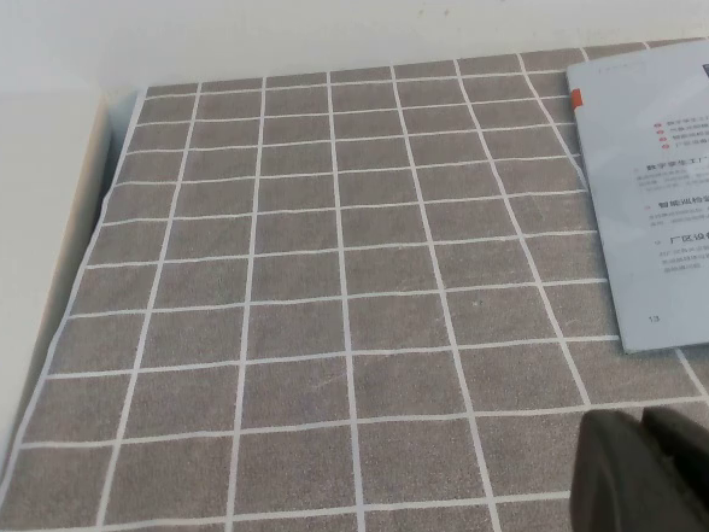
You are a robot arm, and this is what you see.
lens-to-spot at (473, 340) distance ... 352 millimetres.
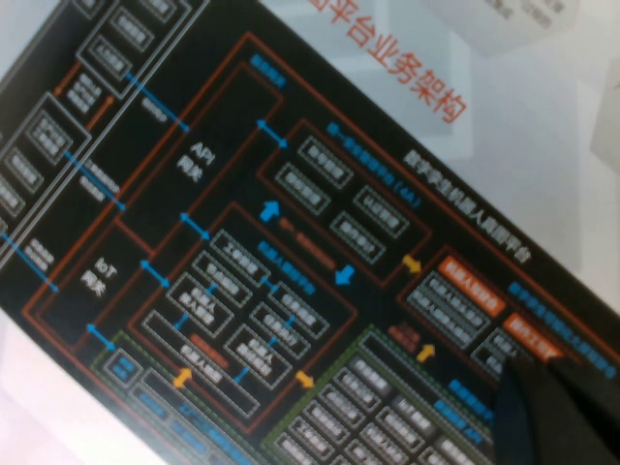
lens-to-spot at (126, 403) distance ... 147 millimetres.
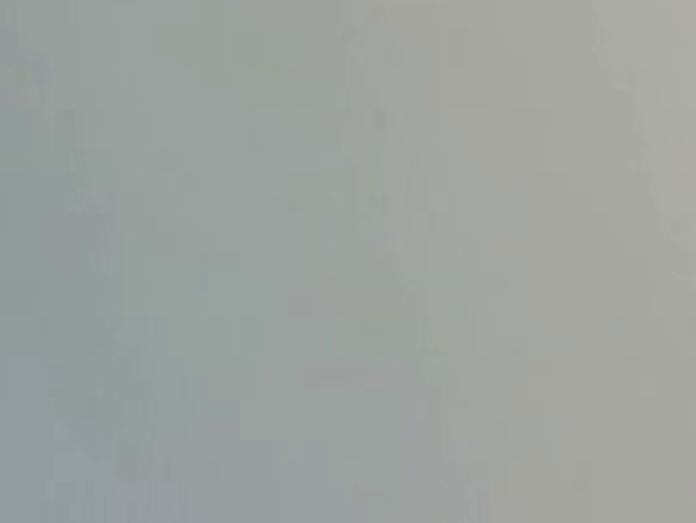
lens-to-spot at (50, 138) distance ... 537 millimetres.
